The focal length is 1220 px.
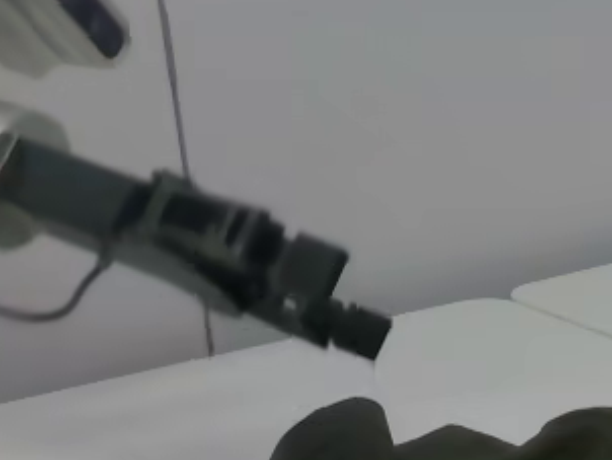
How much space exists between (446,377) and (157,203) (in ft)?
0.894

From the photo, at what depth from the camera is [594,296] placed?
87.0 cm

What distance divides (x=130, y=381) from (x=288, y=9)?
284mm

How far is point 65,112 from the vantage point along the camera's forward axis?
853 mm

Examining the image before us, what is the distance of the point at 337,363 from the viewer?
0.791 meters

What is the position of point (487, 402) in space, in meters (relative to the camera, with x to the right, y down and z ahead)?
(0.102, 0.098, 0.686)

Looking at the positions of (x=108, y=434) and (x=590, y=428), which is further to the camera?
(x=108, y=434)

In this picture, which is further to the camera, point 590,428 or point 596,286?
point 596,286

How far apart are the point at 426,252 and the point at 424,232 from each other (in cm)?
1.6

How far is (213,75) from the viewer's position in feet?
2.873

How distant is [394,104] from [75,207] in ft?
1.358

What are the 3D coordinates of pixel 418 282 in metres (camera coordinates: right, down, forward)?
(0.087, 0.041, 0.952)

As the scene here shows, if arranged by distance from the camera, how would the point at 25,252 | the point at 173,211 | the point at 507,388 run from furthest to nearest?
the point at 25,252 → the point at 507,388 → the point at 173,211

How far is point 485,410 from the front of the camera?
0.675 metres

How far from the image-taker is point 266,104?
89.1 cm

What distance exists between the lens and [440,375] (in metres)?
0.740

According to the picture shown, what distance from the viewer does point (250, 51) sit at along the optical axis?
88.0cm

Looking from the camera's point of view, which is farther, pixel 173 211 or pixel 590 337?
pixel 590 337

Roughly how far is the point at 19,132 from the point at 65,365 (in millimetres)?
337

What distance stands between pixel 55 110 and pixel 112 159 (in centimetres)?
4.9

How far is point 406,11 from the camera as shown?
2.972ft

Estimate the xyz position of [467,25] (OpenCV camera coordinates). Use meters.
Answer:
(0.121, -0.154, 0.921)

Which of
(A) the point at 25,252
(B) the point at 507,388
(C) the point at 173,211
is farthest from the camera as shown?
(A) the point at 25,252
